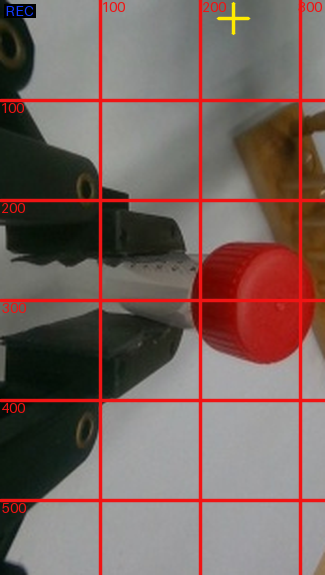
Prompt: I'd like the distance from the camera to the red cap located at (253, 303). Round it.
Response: 2 inches

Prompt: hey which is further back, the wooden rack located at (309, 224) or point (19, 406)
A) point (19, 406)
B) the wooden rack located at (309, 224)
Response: B) the wooden rack located at (309, 224)

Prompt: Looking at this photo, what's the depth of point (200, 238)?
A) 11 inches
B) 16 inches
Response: A) 11 inches

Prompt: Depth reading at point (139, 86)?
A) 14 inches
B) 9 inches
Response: B) 9 inches

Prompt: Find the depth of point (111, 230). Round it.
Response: 3 inches

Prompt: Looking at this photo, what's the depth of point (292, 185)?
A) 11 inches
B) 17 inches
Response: A) 11 inches

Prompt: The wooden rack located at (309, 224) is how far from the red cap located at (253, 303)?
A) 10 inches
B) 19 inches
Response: A) 10 inches

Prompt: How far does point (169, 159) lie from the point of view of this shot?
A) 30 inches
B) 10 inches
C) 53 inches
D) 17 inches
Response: B) 10 inches

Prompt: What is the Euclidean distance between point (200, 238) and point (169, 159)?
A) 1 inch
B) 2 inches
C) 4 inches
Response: B) 2 inches

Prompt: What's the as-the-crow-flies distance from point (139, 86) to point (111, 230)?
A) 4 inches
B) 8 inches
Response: B) 8 inches

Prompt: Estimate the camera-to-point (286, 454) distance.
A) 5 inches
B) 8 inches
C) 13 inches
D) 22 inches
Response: C) 13 inches

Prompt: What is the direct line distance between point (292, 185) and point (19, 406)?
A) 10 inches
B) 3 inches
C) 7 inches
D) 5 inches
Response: A) 10 inches

